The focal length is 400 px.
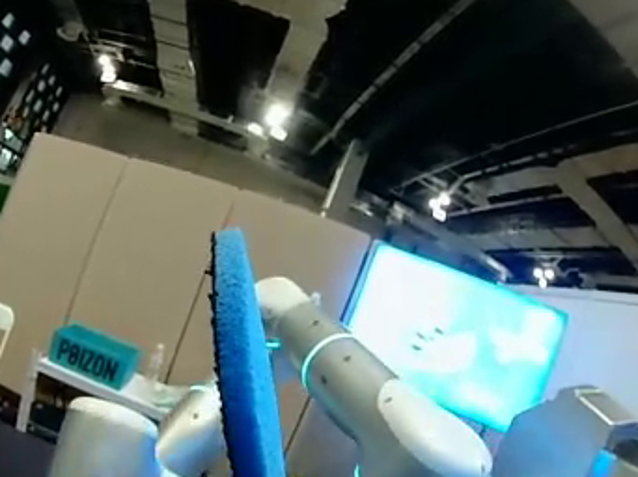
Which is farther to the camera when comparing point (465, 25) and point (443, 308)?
point (465, 25)

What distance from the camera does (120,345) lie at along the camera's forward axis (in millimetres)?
1714

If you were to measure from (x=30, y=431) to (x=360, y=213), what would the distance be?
20.963 ft

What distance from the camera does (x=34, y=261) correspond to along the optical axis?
80.23 inches

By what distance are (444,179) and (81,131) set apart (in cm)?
671.5

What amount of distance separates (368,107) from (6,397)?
5427mm

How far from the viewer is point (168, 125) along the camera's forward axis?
22.828ft

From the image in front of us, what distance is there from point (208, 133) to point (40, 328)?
5676mm

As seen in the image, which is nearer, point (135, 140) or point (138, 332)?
point (138, 332)

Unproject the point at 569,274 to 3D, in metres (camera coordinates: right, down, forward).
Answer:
(4.621, 0.386, 6.202)

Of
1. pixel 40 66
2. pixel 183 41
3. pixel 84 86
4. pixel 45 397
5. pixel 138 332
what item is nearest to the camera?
pixel 45 397

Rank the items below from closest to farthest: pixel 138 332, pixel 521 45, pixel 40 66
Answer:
pixel 138 332, pixel 521 45, pixel 40 66

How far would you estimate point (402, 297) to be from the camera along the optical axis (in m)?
1.923

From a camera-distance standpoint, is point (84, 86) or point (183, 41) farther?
point (84, 86)

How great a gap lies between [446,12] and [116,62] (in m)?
5.685

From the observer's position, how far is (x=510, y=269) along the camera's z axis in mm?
7117

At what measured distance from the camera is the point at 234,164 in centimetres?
706.9

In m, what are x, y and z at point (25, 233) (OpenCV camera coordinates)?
(-1.869, -0.140, 2.048)

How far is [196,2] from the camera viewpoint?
14.717 feet

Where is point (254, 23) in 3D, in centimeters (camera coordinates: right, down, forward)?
(-74.4, -292.6, 466.2)

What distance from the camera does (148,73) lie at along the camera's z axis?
21.091 ft

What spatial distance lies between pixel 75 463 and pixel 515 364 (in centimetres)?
184.1

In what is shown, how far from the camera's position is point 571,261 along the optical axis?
616.6cm
